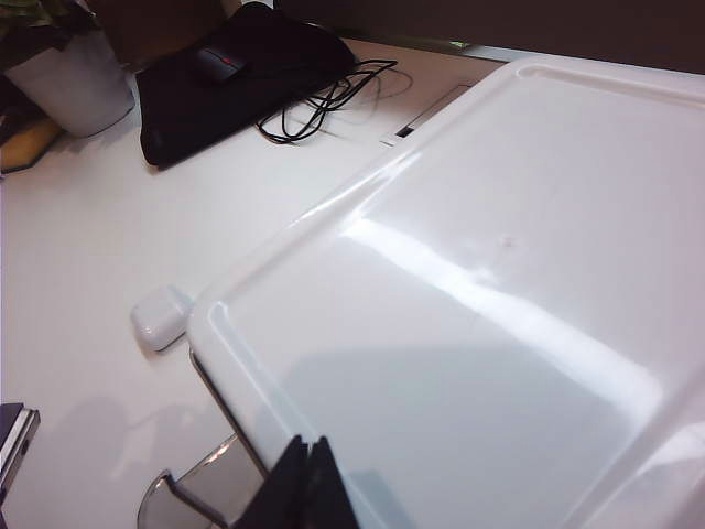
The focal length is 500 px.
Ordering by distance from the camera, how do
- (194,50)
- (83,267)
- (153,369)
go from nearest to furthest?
(153,369)
(83,267)
(194,50)

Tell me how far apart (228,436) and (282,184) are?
0.889 ft

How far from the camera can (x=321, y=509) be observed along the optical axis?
0.079 meters

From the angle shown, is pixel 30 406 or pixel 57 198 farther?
pixel 57 198

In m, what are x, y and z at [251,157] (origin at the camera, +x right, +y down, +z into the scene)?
(-0.123, -0.121, 0.575)

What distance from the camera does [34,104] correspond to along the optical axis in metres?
0.846

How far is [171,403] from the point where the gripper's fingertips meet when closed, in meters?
0.297

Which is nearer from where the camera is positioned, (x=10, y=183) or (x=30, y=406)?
(x=30, y=406)

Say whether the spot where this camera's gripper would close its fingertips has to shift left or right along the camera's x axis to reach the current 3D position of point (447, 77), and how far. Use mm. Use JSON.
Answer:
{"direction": "right", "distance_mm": 107}

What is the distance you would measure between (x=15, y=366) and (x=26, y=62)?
1.507 feet

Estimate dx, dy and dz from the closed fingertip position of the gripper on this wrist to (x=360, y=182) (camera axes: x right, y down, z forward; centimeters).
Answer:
(1.0, -7.1, 11.4)

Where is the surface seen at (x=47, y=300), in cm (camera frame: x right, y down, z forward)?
(-31.1, 3.7, 50.4)

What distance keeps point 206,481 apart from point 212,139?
442 mm

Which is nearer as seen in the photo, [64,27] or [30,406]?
[30,406]

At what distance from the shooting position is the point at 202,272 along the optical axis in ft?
1.491

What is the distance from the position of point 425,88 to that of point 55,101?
0.560 metres

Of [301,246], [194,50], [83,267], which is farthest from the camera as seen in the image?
[194,50]

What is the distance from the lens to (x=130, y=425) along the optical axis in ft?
1.168

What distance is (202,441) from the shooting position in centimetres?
32.8

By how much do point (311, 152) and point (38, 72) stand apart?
45.2 centimetres

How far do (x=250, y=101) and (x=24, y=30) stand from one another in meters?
0.306

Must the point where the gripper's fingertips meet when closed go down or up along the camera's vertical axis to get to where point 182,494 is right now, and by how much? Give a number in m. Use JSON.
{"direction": "down", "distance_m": 0.102}

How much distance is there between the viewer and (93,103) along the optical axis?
76.3 centimetres

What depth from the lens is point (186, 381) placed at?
0.369m

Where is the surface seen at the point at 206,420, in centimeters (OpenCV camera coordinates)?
(-10.3, 10.6, 33.9)

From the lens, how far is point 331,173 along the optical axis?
1.642 ft

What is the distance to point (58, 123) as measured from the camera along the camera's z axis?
2.606 ft
